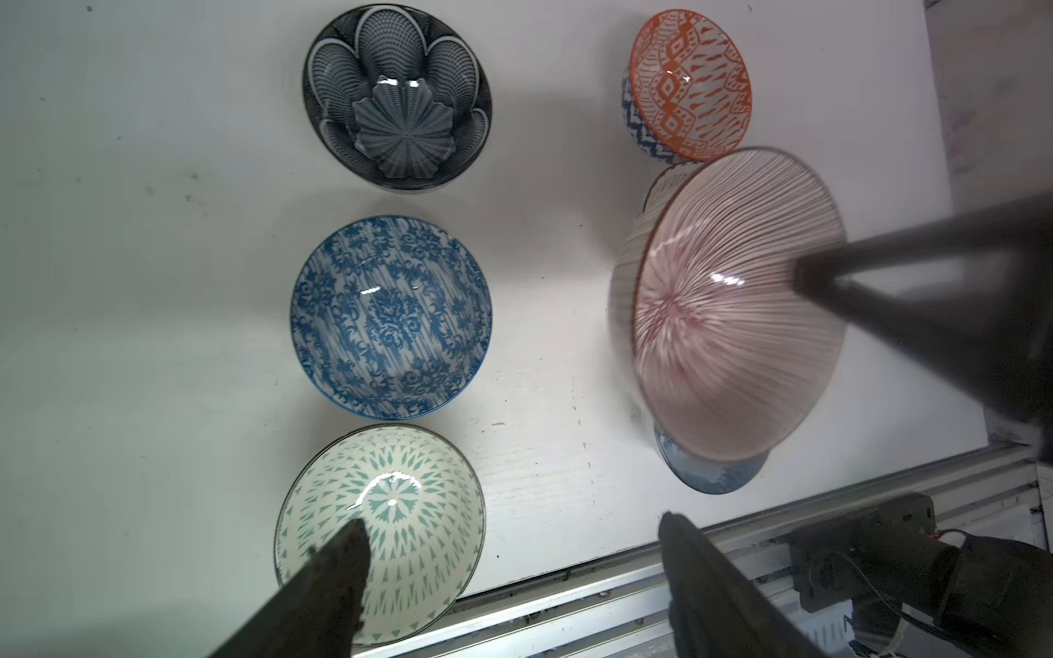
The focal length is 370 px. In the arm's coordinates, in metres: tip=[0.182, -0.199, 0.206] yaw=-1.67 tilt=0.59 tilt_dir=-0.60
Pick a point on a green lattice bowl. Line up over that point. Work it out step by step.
Green lattice bowl: at (398, 513)
Going straight down, the gripper lands at: (442, 405)
Gap right in the image ~ -0.032 m
Gap up in the image ~ -0.069 m
Image right, in the arm's axes = (cos(yaw), sin(yaw)) = (cos(-1.67), sin(-1.67)) = (-0.099, -0.995)
Image up, in the arm's axes = (-sin(yaw), cos(yaw)) = (0.995, -0.099)
Move = gap right * image right + gap up * image up = -0.032 * (-0.099, -0.995) + (-0.069) * (0.995, -0.099) = (-0.065, 0.039) m
Goal = tip + move = (0.182, -0.199) + (-0.065, 0.039) = (0.117, -0.160) m
Distance to move = sqrt((-0.065)**2 + 0.039**2) = 0.076 m
Lined up before the move (within 0.02 m)? 0.076 >= 0.02, so no
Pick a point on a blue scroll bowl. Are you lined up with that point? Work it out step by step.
Blue scroll bowl: at (391, 316)
Going straight down, the gripper lands at: (442, 405)
Gap right in the image ~ -0.038 m
Gap up in the image ~ 0.065 m
Image right, in the arm's axes = (cos(yaw), sin(yaw)) = (cos(-1.67), sin(-1.67)) = (-0.099, -0.995)
Image up, in the arm's axes = (-sin(yaw), cos(yaw)) = (0.995, -0.099)
Move = gap right * image right + gap up * image up = -0.038 * (-0.099, -0.995) + 0.065 * (0.995, -0.099) = (0.068, 0.031) m
Goal = tip + move = (0.182, -0.199) + (0.068, 0.031) = (0.250, -0.168) m
Distance to move = sqrt(0.068**2 + 0.031**2) = 0.075 m
Lined up (within 0.02 m)? 0.075 >= 0.02, so no
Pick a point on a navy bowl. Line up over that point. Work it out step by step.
Navy bowl: at (397, 97)
Going straight down, the gripper lands at: (442, 405)
Gap right in the image ~ -0.034 m
Gap up in the image ~ 0.215 m
Image right, in the arm's axes = (cos(yaw), sin(yaw)) = (cos(-1.67), sin(-1.67)) = (-0.099, -0.995)
Image up, in the arm's axes = (-sin(yaw), cos(yaw)) = (0.995, -0.099)
Move = gap right * image right + gap up * image up = -0.034 * (-0.099, -0.995) + 0.215 * (0.995, -0.099) = (0.217, 0.013) m
Goal = tip + move = (0.182, -0.199) + (0.217, 0.013) = (0.399, -0.186) m
Distance to move = sqrt(0.217**2 + 0.013**2) = 0.217 m
Lined up before the move (within 0.02 m)? 0.217 >= 0.02, so no
